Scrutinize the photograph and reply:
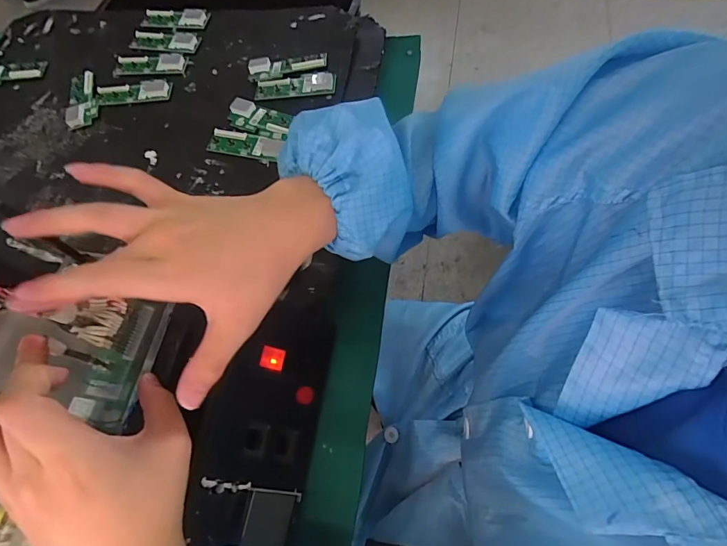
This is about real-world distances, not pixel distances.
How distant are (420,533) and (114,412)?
0.36m

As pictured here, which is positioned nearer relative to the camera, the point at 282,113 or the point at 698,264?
the point at 698,264

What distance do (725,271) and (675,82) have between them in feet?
0.37

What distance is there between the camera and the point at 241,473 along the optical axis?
30.4cm

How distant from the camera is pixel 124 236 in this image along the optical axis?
0.24m

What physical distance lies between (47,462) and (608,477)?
0.832ft

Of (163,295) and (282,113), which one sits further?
(282,113)

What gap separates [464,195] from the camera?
338 mm

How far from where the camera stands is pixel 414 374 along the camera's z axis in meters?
0.57

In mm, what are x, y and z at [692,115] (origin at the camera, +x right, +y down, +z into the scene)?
(162, -77, 203)

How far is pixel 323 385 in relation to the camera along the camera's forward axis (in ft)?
1.23

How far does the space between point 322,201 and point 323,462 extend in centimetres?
22.4

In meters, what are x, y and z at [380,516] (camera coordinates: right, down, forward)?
(0.021, 0.293, 0.506)

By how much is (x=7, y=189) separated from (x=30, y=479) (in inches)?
17.53

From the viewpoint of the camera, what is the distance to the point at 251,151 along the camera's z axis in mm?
480

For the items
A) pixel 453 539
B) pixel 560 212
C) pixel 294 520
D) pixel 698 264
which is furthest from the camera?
pixel 453 539

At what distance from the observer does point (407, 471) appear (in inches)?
20.15

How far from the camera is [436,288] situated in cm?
119.2

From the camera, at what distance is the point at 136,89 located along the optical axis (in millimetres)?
543

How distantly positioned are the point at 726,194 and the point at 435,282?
1.02 metres

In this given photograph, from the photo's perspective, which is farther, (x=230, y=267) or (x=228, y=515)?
(x=228, y=515)

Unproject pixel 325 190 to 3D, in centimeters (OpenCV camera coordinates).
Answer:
(-2.5, -5.5, 27.4)

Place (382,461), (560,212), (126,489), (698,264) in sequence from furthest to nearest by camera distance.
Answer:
(382,461) > (560,212) > (126,489) > (698,264)
